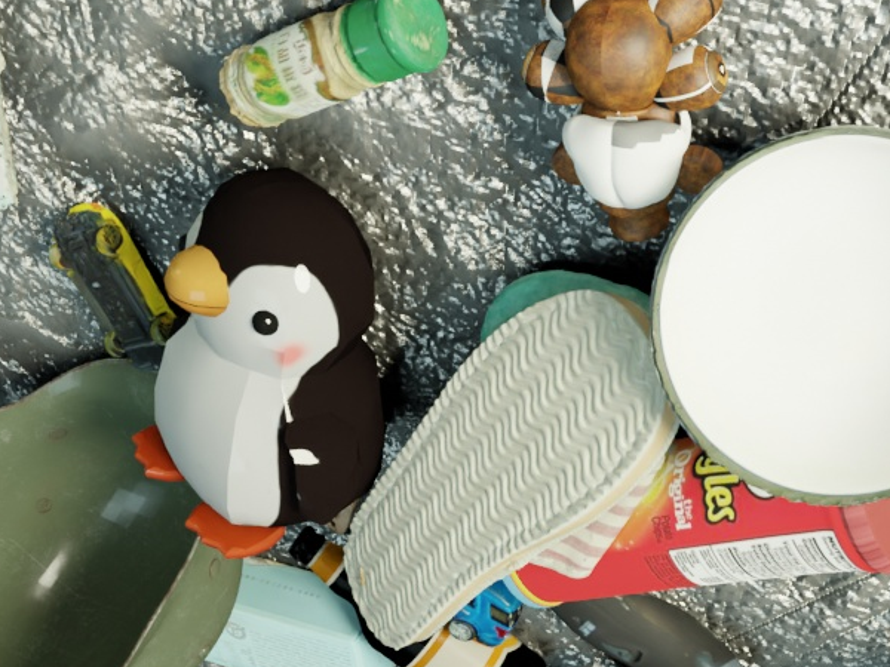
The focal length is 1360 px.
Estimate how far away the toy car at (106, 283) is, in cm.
79.1
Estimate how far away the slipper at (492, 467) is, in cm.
69.2
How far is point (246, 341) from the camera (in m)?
0.647
